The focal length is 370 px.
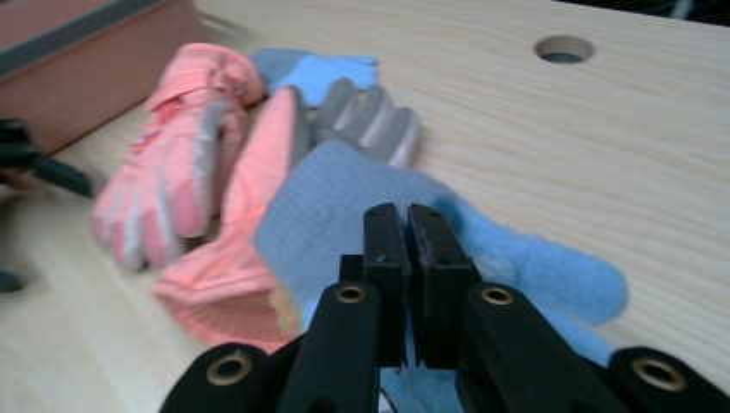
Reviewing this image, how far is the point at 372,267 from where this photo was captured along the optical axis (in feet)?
0.249

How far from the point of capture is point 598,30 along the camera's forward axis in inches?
12.52

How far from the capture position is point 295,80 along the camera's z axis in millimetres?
346

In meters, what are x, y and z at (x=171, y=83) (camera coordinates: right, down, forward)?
(-0.152, -0.098, 0.294)

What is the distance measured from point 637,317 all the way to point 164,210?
0.859 ft

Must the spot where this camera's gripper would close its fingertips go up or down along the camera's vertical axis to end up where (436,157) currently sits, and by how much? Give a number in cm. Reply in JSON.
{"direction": "up", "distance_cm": 4.4}

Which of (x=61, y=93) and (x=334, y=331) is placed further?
(x=61, y=93)

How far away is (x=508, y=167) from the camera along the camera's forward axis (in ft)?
0.814

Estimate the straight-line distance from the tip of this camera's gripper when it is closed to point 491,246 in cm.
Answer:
3.4

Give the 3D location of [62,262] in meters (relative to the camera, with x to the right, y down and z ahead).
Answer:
(-0.212, 0.039, 0.262)

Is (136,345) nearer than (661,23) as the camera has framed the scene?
Yes

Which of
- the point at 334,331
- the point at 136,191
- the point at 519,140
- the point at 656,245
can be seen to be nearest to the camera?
the point at 334,331

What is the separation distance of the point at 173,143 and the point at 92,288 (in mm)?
111

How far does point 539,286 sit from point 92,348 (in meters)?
0.246

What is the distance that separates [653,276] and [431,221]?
16.7 centimetres

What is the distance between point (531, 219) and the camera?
0.223 metres

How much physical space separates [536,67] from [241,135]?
0.791 feet

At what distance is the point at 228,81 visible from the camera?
301 mm

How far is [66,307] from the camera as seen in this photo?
239mm

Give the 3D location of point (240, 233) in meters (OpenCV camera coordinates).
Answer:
(-0.064, 0.013, 0.195)

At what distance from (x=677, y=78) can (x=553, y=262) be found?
0.261 m

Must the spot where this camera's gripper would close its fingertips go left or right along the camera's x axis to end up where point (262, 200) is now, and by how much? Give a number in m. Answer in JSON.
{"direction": "left", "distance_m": 0.065}

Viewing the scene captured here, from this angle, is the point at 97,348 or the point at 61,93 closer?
the point at 97,348

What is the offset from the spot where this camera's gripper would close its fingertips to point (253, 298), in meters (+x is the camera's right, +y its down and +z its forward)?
(-0.061, 0.035, 0.063)

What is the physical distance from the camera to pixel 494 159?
25.4cm

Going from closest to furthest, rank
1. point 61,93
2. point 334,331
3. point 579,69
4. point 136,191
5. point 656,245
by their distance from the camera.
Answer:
1. point 334,331
2. point 656,245
3. point 136,191
4. point 579,69
5. point 61,93

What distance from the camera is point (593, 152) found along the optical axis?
24.4cm
